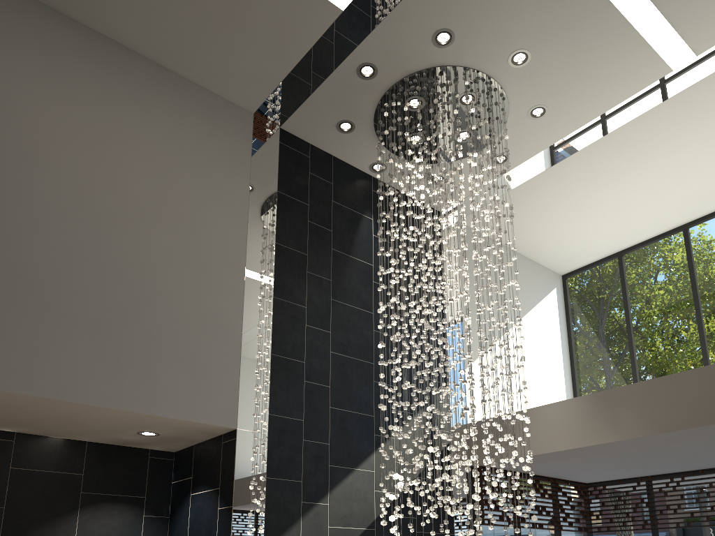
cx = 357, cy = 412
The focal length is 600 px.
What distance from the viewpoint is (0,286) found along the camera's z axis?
13.4 ft

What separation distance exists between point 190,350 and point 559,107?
164 inches

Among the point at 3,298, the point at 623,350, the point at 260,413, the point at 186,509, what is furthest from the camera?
the point at 623,350

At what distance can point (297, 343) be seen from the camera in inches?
221

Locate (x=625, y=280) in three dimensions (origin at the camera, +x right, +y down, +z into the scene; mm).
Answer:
(3649, -1795, 8204)

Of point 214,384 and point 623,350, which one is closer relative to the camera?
point 214,384

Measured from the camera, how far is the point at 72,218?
4.50 metres

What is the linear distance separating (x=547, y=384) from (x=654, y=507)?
2.03 meters

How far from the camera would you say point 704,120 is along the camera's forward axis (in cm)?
592

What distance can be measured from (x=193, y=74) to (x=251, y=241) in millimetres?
1544

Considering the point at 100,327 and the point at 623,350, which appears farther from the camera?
the point at 623,350

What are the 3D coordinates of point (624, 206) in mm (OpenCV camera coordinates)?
(3248, -2502, 7321)

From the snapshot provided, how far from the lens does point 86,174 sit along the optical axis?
4637 millimetres

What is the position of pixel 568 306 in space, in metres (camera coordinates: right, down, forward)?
(3.09, -1.56, 8.84)

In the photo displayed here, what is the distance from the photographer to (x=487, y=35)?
4.98m

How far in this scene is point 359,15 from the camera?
15.7 ft

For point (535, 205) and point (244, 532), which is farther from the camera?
point (535, 205)

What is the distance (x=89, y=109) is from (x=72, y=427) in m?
2.54

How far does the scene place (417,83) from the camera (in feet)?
17.9

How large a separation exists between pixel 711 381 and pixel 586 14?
3114 mm

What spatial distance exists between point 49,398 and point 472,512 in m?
4.40

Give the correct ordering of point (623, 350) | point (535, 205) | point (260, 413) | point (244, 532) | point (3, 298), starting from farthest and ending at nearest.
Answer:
1. point (623, 350)
2. point (535, 205)
3. point (260, 413)
4. point (244, 532)
5. point (3, 298)

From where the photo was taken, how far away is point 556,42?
16.6 feet
